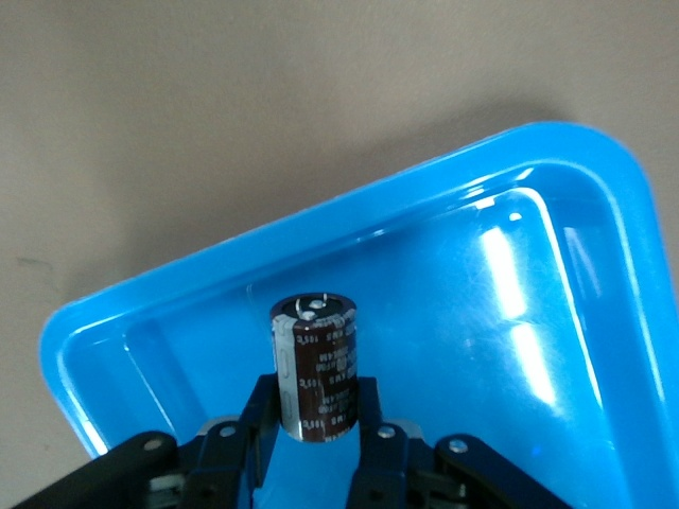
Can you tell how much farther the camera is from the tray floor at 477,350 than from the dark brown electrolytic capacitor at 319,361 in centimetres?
The difference in camera distance, the tray floor at 477,350 minus the dark brown electrolytic capacitor at 319,361, is 5.7 cm.
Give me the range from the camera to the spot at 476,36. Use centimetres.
Relative to the camera, the spot at 476,36 sits at a depth of 15.4 cm.
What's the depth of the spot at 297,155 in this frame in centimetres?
The z-distance from the camera to the spot at 297,155 is 17.5 cm.
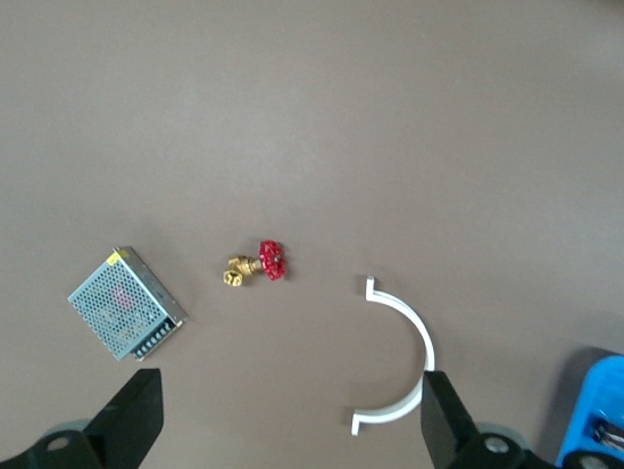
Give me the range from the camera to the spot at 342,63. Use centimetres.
Relative to the camera, the spot at 342,63 sits at a depth of 55.3 cm.
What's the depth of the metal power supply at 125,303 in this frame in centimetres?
The z-distance from the camera to the metal power supply at 125,303 is 58.6 cm.
